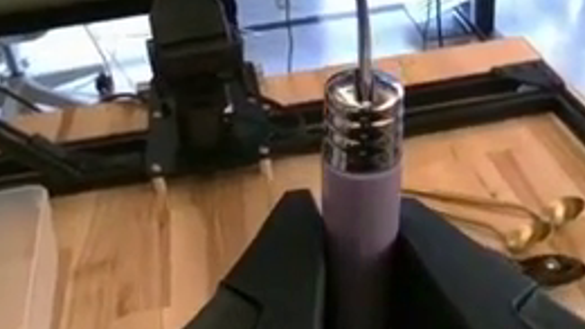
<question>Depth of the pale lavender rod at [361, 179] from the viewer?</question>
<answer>Approx. 8.9 centimeters</answer>
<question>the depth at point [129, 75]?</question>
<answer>Approx. 260.5 centimeters</answer>
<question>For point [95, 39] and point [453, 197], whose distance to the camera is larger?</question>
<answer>Point [95, 39]</answer>
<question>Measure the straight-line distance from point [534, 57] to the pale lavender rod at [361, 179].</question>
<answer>Approx. 81.7 centimeters</answer>
